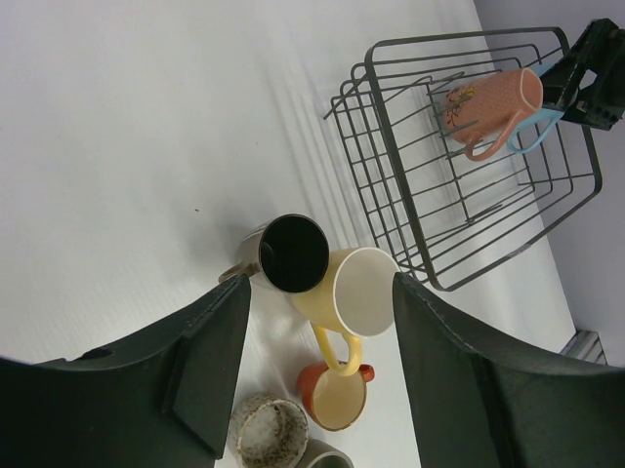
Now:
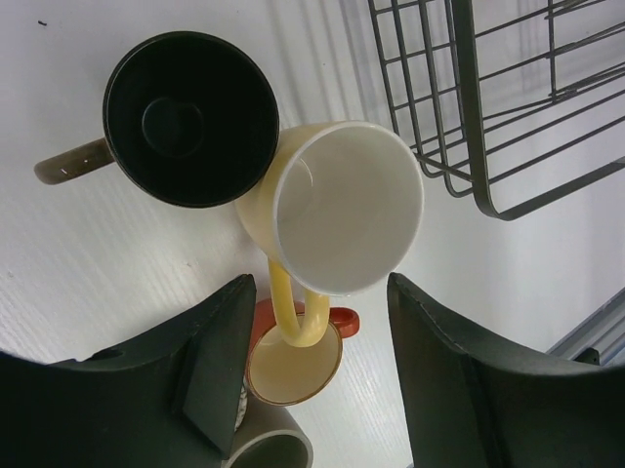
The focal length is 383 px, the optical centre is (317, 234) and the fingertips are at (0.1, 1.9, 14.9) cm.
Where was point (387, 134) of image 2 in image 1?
[381, 251]
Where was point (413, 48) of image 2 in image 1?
[383, 203]
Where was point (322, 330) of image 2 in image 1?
[357, 365]
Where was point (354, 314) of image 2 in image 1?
[370, 366]
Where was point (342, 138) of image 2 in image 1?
[356, 256]
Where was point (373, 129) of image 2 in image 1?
[374, 250]
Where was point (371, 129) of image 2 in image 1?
[373, 250]
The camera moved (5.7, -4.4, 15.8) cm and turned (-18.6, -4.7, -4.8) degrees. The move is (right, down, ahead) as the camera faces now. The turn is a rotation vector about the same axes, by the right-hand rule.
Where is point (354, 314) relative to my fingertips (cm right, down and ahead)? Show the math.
Match in image 1: (370, 366)
Lens distortion: small
Corrected for the turn = (370, 366) rotated by (18.6, 4.7, 4.8) degrees = (393, 243)
Shift in y = 243 - 314 = -71 px
Pixels from centre = 243 - 234 = 9 px
Depth = (focal length * move down - pixels from centre * move ahead) / shift = (383 * (-4.4) - 9 * 15.8) / (-71) = (-1685.2 - 142.2) / (-71) = -1827.4 / (-71) = 25.7 cm
Right of the camera = (x - centre x) * depth / focal length = (354 - 317) * 25.7 / 383 = 2.5 cm
Down from the camera = (y - centre y) * depth / focal length = (314 - 234) * 25.7 / 383 = 5.4 cm
Offset = (right, down, depth) - fingertips = (2.5, 5.4, 25.7) - (0.1, 1.9, 14.9) = (2.4, 3.5, 10.8) cm
Between the fingers? no
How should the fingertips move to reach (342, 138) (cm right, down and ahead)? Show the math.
Match in image 1: (356, 256)
Lens distortion: small
Corrected for the turn = (356, 256) rotated by (18.6, 4.7, 4.8) degrees = (394, 134)
Shift in x = 394 - 342 = 52 px
Pixels from centre = 394 - 317 = 77 px
Depth = (focal length * move right - pixels from centre * move ahead) / shift = (383 * 5.7 - 77 * 15.8) / 52 = (2183.1 - 1216.6) / 52 = 966.5 / 52 = 18.6 cm
Right of the camera = (x - centre x) * depth / focal length = (342 - 317) * 18.6 / 383 = 1.2 cm
Down from the camera = (y - centre y) * depth / focal length = (138 - 234) * 18.6 / 383 = -4.7 cm
Offset = (right, down, depth) - fingertips = (1.2, -4.7, 18.6) - (0.1, 1.9, 14.9) = (1.1, -6.6, 3.7) cm
Between the fingers? no
